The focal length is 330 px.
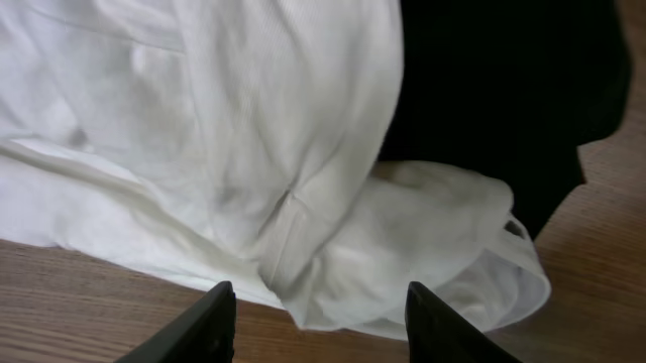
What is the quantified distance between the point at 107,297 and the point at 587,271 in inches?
12.56

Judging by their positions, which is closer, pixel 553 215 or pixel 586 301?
pixel 553 215

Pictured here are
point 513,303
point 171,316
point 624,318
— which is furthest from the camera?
point 624,318

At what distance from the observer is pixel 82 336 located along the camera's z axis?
0.20m

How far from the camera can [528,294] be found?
0.585ft

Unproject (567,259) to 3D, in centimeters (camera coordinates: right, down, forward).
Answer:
(17.0, 5.4, 22.6)

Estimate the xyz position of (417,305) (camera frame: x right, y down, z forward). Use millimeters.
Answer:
(24, 31, 84)

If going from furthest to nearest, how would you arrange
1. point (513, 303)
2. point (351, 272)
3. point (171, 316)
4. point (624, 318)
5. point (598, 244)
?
point (624, 318), point (598, 244), point (171, 316), point (513, 303), point (351, 272)

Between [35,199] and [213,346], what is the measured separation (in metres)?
0.13

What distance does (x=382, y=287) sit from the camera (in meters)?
0.14

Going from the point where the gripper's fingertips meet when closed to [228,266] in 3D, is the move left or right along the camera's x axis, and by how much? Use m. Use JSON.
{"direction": "left", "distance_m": 0.044}

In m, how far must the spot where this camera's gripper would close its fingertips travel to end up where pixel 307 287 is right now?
0.04

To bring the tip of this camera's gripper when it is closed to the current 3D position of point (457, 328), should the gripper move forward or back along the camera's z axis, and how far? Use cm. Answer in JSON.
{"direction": "back", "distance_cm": 2.9}

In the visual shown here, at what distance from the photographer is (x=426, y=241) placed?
135 millimetres

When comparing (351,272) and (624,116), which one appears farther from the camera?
(624,116)

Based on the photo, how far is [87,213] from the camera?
0.15 metres

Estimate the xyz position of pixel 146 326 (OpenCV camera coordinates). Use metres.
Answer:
(-0.109, 0.088, 0.200)

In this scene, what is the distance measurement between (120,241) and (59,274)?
0.232 feet

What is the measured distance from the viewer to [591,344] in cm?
24.9

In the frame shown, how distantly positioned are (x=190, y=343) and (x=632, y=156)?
10.89 inches

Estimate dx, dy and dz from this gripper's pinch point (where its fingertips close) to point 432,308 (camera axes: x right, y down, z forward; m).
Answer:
(0.026, -0.005, -0.019)

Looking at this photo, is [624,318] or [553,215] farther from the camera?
[624,318]

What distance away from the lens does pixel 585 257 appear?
22.8 centimetres

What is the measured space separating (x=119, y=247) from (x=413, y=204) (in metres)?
0.14

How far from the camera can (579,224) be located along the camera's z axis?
221 millimetres

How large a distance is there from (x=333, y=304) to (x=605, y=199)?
0.675 ft

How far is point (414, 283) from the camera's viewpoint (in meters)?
0.09
